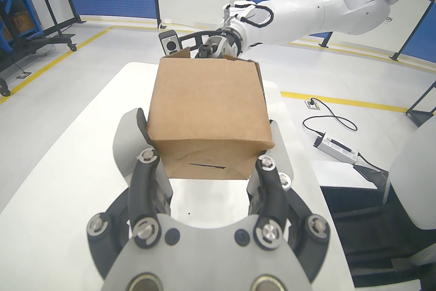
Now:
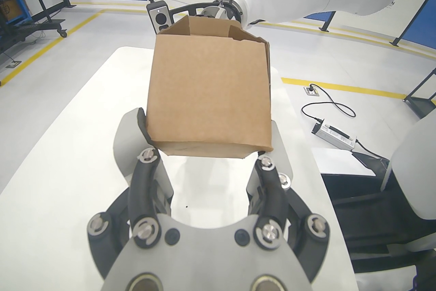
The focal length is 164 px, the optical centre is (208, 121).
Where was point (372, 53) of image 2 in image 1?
[372, 68]
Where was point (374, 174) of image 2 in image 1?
[375, 187]
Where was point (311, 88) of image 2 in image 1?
[312, 102]
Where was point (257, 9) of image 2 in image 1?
[256, 34]
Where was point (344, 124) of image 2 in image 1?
[346, 137]
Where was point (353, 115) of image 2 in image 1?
[355, 129]
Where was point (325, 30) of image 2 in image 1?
[325, 46]
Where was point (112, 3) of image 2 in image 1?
[121, 20]
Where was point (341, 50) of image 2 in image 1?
[341, 65]
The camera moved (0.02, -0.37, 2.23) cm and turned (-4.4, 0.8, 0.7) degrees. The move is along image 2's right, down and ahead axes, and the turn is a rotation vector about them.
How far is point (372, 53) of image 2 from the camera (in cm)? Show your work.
Same point in image 1: (372, 68)
Lens distortion: too large to triangulate
Depth ≈ 224.4 cm
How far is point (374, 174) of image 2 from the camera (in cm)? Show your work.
Same point in image 1: (375, 187)
Lens distortion: too large to triangulate
Depth ≈ 60.6 cm
